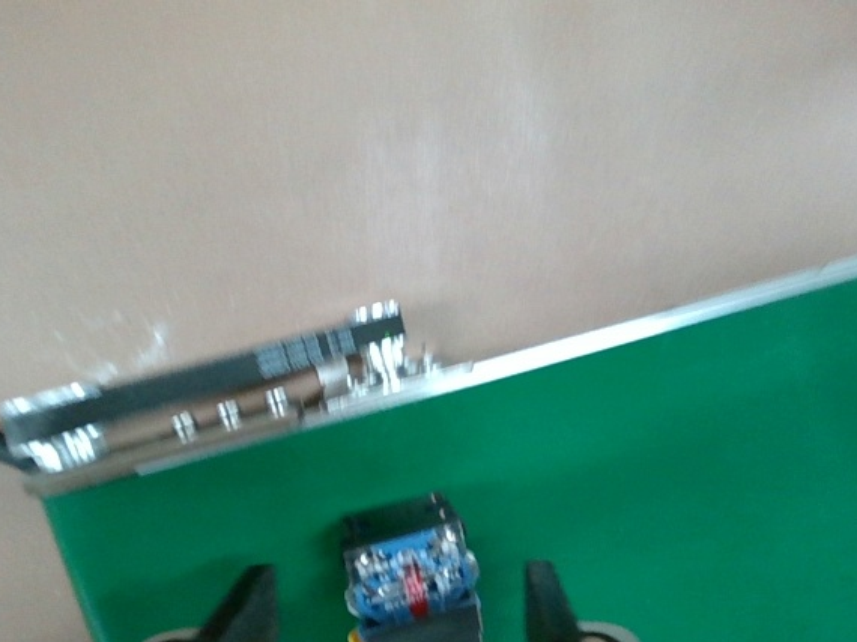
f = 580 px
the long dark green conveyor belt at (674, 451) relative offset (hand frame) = Right: 9 cm, up: 3 cm, forward: 3 cm.
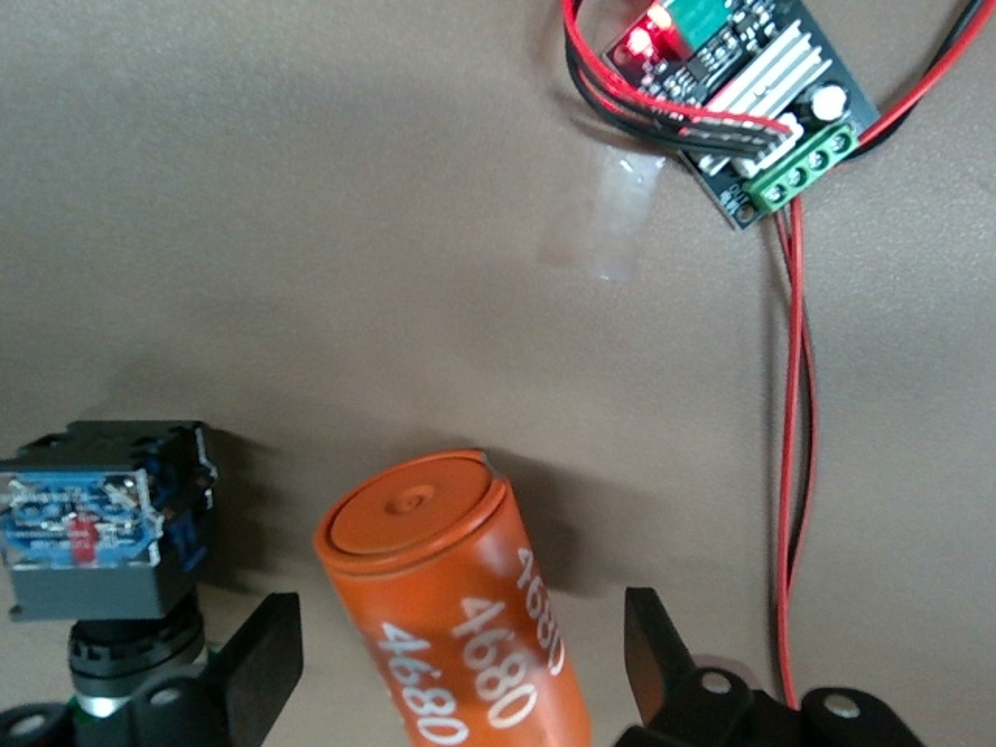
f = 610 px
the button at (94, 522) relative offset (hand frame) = Left: 8 cm, up: 3 cm, back: 3 cm.
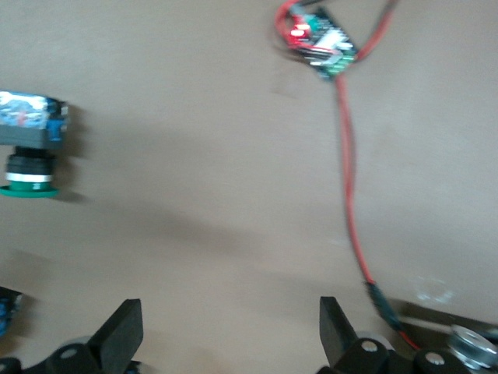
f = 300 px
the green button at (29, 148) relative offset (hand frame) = Left: 16 cm, up: 9 cm, forward: 7 cm.
